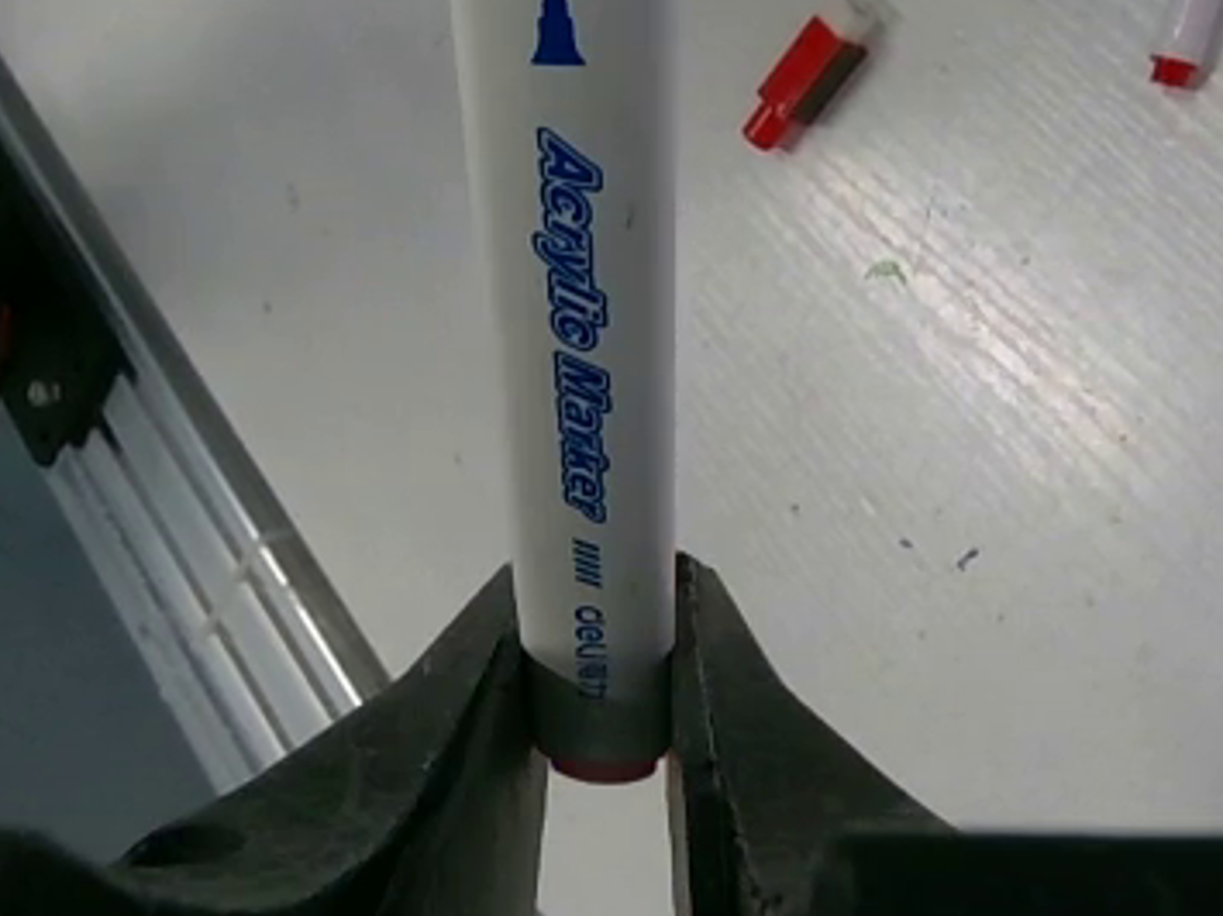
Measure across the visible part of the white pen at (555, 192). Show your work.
Real size ≈ 1.2 cm
Edges: (473, 192), (673, 192)
Size in the image = 673 − 473 = 200 px
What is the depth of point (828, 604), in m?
0.335
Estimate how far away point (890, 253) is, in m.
0.318
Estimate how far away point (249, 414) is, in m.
0.478
